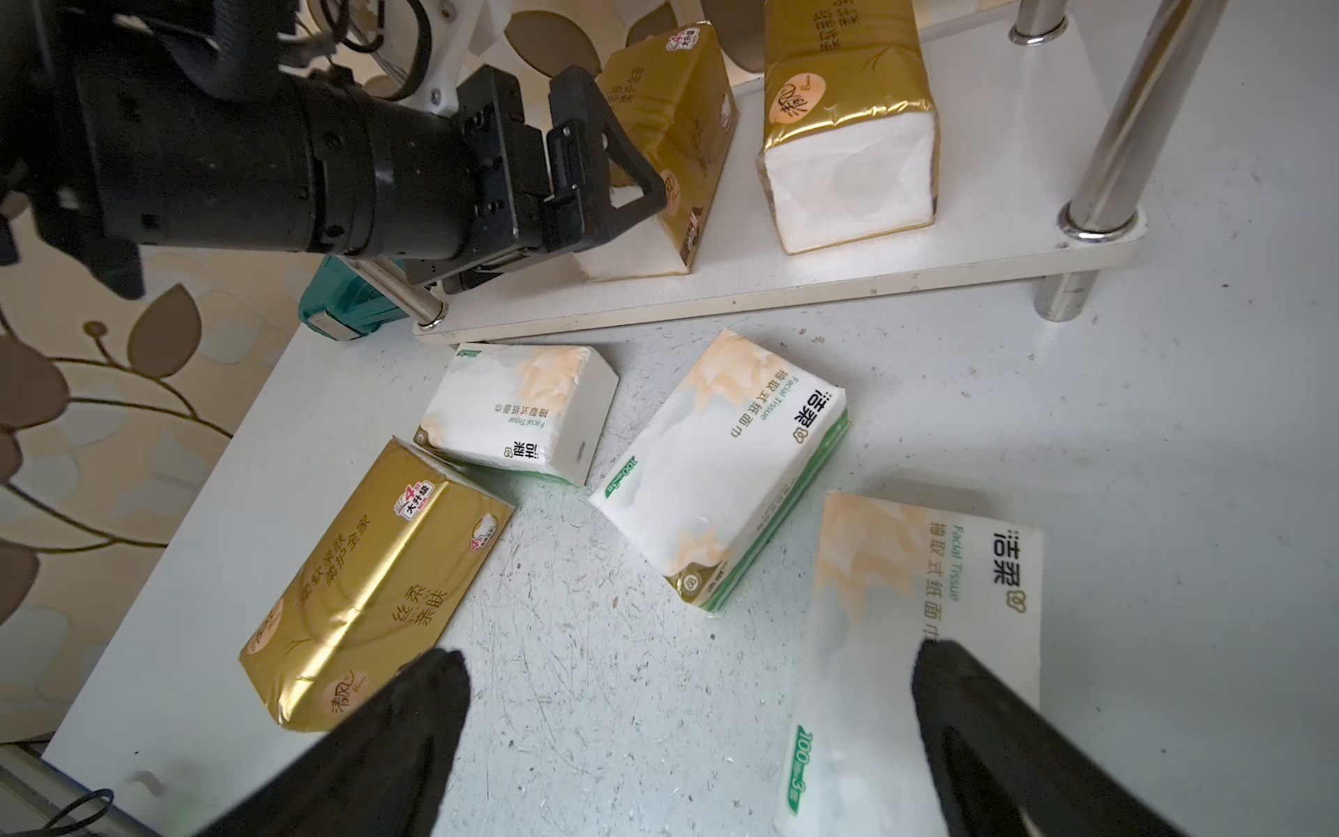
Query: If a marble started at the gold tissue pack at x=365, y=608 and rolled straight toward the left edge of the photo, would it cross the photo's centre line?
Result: no
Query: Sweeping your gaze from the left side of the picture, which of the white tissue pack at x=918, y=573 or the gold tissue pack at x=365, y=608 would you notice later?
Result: the white tissue pack
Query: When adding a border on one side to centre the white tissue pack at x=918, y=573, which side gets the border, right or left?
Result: right
